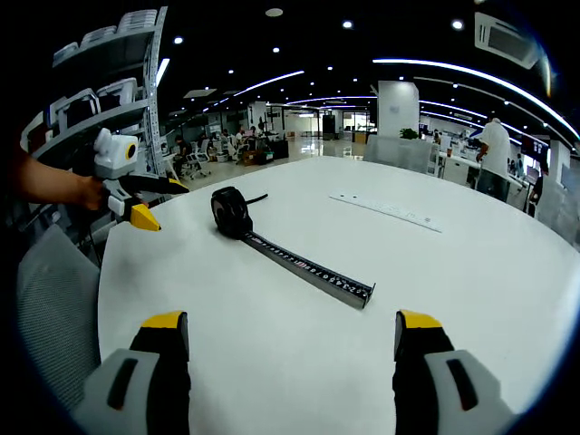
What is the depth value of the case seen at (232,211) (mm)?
321

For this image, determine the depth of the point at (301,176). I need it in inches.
27.7

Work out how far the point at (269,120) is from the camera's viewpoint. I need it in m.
5.550

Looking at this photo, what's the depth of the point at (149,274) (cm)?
25.1

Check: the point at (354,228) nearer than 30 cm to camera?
no

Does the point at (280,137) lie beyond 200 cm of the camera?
yes

